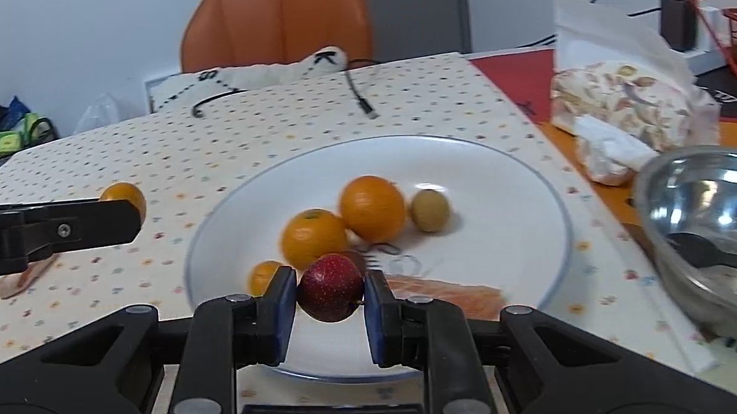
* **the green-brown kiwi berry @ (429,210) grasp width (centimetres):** 3
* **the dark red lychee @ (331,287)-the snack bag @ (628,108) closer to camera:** dark red lychee
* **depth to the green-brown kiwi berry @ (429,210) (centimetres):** 27
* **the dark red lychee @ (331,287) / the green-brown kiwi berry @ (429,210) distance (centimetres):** 16
